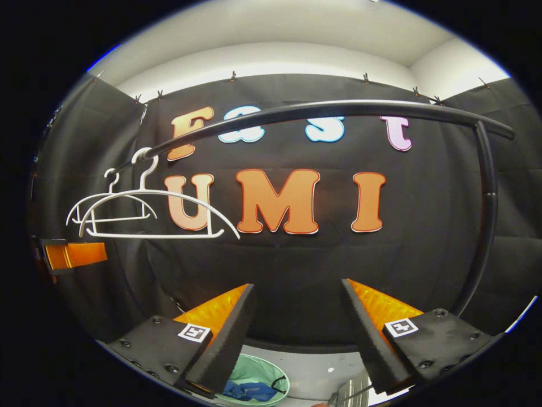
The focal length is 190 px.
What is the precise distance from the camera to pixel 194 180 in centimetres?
85.4

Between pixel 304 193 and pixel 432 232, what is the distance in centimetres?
79.7

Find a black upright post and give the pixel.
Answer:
(486,226)

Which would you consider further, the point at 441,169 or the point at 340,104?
the point at 441,169

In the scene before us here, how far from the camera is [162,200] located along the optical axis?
894 millimetres

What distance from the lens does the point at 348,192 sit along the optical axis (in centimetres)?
77.6

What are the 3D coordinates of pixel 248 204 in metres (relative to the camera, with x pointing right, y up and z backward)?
(-0.104, -0.007, -0.832)

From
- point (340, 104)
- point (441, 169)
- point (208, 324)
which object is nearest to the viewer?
point (208, 324)

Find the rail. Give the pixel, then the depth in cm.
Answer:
(325, 109), 14.7 cm

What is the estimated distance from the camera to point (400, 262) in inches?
28.99

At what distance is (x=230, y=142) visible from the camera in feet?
2.764

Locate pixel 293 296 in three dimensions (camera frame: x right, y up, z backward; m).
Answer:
(0.108, -0.559, -0.834)

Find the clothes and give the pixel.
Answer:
(250, 391)

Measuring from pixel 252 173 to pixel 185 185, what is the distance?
366mm

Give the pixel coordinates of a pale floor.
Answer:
(320, 367)

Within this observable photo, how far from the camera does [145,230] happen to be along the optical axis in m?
0.891

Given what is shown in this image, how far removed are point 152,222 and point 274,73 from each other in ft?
4.123

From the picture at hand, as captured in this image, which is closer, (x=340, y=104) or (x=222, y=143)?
(x=340, y=104)

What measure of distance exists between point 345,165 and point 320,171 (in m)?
0.127

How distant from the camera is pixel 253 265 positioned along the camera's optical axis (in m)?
0.851

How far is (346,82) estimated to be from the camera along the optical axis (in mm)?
801
